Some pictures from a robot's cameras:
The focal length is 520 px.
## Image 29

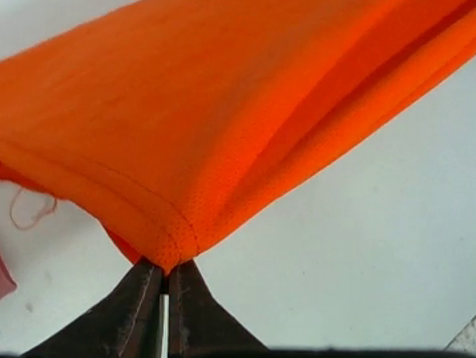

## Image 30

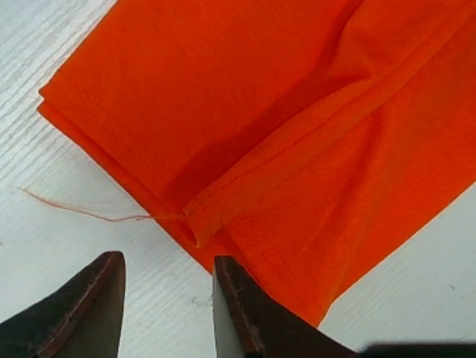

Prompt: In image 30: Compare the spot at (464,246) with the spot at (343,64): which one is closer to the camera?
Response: the spot at (343,64)

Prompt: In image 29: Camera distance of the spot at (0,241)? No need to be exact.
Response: roughly 40 cm

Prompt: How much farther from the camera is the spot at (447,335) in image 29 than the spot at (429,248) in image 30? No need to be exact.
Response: 33 cm

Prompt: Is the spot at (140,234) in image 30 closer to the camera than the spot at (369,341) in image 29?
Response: yep

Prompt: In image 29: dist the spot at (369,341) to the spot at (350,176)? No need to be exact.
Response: roughly 18 cm

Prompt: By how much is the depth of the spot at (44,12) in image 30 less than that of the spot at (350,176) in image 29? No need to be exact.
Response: 33 cm

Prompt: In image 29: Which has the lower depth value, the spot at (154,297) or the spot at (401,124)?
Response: the spot at (154,297)

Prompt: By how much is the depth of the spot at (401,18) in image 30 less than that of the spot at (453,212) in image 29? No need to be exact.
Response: 39 cm

